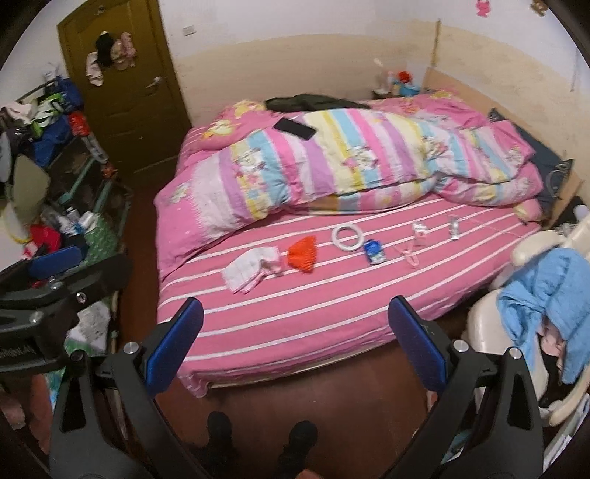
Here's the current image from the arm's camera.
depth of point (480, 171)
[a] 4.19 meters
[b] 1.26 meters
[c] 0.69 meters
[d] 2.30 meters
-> c
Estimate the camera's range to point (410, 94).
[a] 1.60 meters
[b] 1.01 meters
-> a
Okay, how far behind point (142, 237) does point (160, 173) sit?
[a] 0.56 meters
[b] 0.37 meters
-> b
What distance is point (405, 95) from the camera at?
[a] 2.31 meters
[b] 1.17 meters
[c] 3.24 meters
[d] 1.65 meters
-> d
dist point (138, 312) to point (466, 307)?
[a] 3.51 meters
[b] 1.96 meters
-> b
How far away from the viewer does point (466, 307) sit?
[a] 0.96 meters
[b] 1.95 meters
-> a
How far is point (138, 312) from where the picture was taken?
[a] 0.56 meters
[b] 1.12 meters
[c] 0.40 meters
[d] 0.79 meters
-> b
